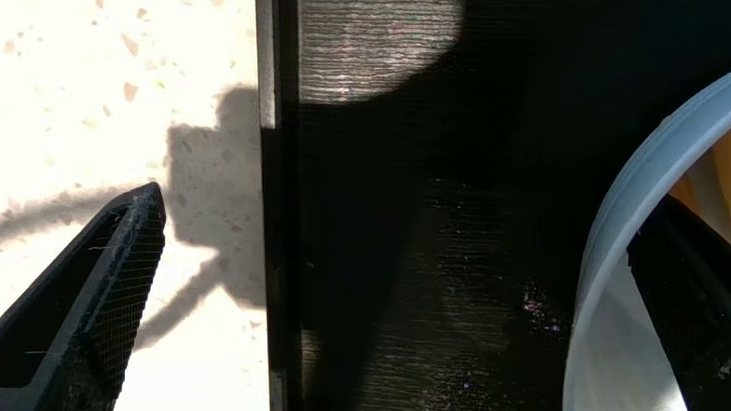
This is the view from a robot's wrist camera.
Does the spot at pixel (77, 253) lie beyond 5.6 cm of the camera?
yep
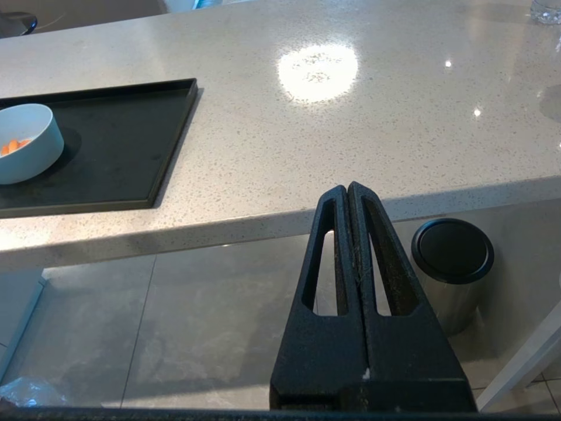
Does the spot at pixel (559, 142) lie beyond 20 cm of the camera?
yep
